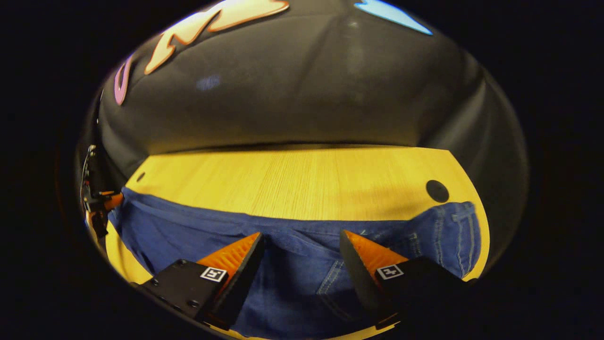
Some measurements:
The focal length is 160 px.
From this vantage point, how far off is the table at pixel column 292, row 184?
Maybe 24.0 cm.
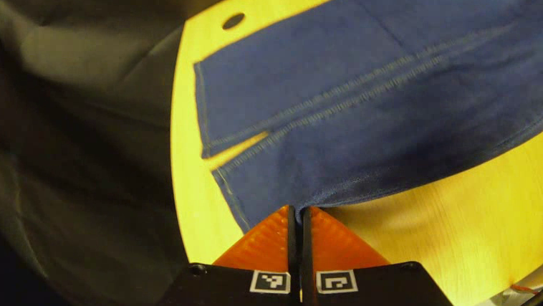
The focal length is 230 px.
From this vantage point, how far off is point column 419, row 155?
Maybe 14.5 cm.
